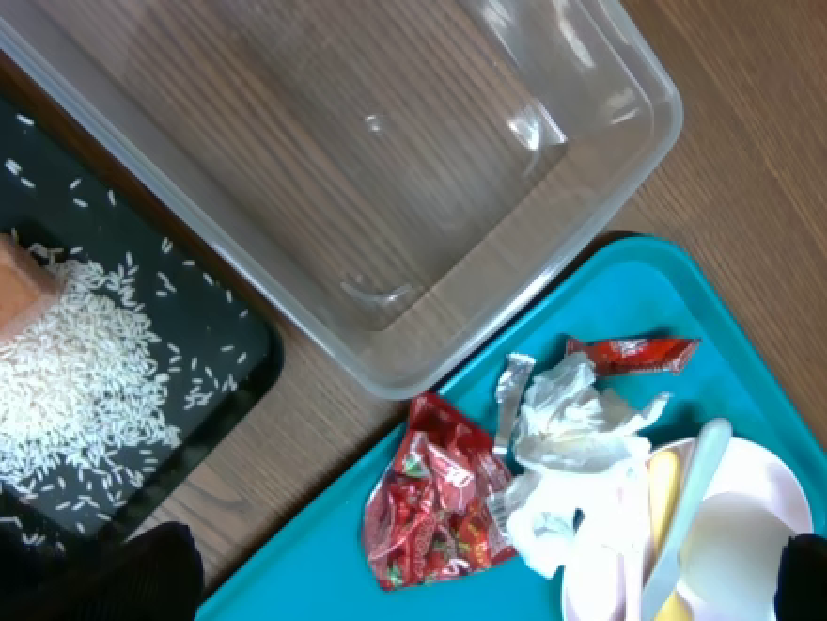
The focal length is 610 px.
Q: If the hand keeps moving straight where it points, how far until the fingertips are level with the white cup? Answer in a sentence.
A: That'd be 20.8 centimetres.
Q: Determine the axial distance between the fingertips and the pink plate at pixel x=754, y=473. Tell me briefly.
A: 25.4 centimetres in the pointing direction.
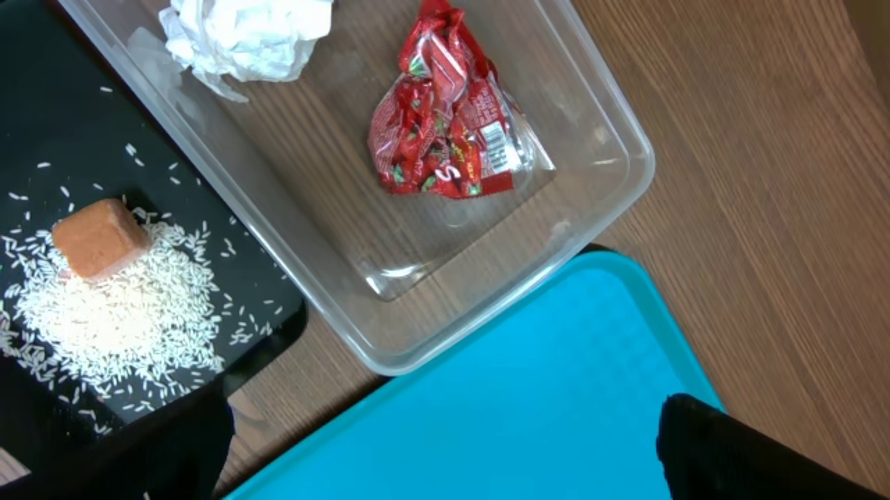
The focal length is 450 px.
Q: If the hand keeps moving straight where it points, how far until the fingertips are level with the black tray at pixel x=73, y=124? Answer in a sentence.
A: That'd be 20.7 centimetres.
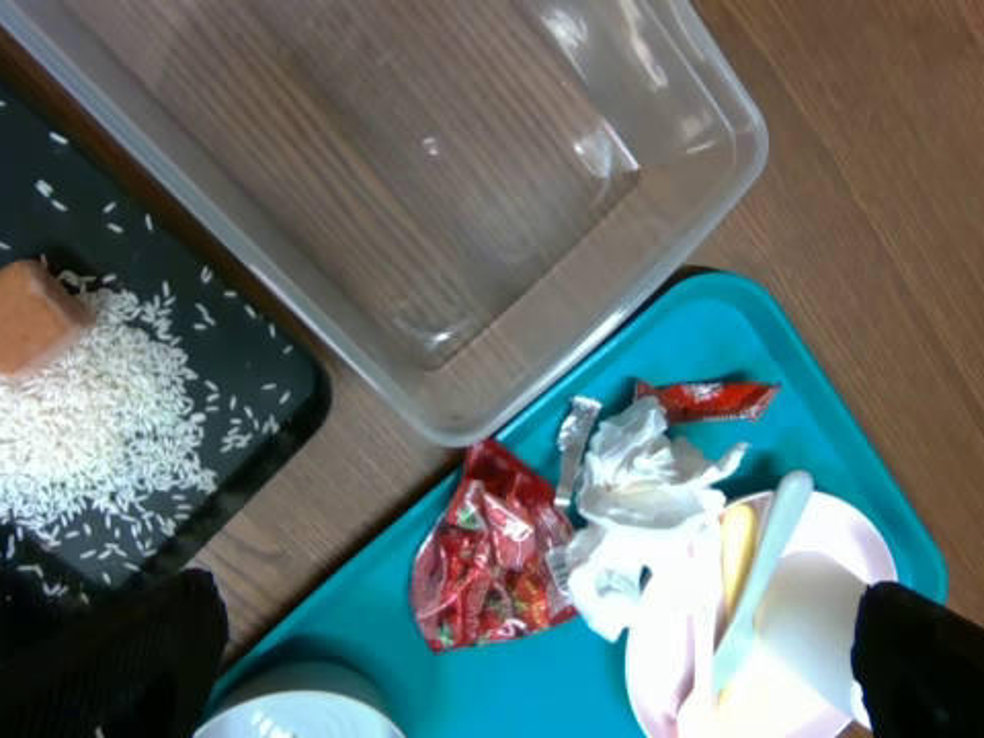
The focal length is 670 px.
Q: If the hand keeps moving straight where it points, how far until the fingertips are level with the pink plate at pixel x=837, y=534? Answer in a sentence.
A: That'd be 25.1 centimetres.
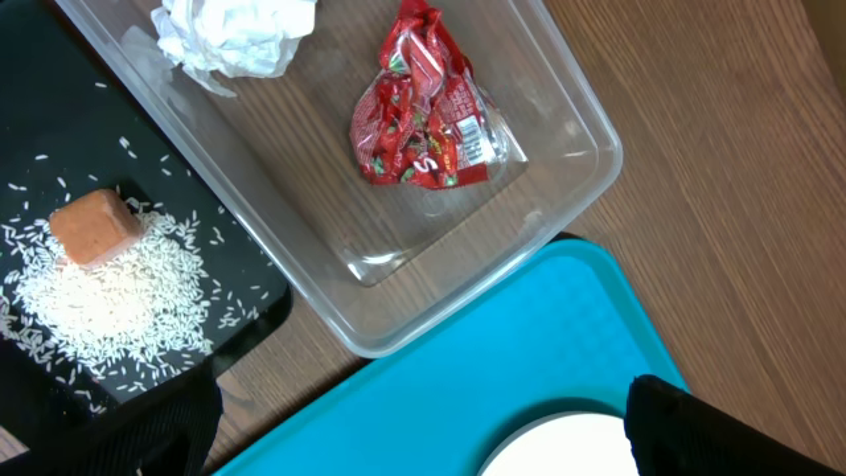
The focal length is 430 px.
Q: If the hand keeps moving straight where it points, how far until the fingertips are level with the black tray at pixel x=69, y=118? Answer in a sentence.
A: That'd be 20.7 centimetres.
